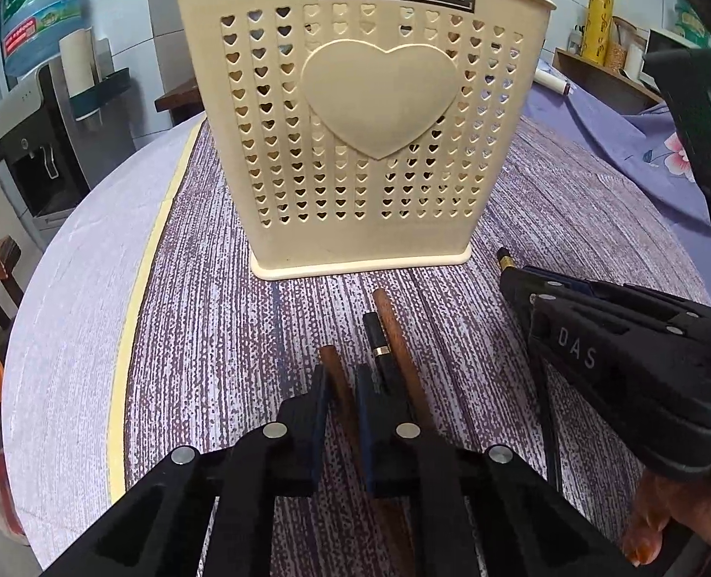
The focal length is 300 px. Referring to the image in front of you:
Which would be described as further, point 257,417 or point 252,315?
point 252,315

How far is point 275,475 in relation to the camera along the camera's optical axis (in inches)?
2.57

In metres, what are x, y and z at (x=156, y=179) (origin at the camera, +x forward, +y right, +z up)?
(0.235, -0.194, 0.109)

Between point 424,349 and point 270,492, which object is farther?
point 424,349

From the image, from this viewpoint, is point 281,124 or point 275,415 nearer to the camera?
point 281,124

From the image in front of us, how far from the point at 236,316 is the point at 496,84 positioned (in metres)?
0.16

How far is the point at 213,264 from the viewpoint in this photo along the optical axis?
16.9cm

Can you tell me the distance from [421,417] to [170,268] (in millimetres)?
170

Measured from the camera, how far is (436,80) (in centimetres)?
8.8

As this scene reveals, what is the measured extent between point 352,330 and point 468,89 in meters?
0.12

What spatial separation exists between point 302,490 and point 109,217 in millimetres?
282

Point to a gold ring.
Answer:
(381,350)

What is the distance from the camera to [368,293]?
0.524 feet

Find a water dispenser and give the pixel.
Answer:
[33, 137]

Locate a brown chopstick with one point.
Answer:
(331, 358)

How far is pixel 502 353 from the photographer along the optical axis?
138 millimetres

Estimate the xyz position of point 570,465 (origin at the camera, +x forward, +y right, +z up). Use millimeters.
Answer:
(98, 105, -84)

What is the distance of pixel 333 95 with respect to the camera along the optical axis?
3.54 inches

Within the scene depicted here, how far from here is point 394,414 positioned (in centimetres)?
8.9

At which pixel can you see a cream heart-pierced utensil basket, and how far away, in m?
(368,137), 0.106 m

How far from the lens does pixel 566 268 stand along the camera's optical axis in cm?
17.7
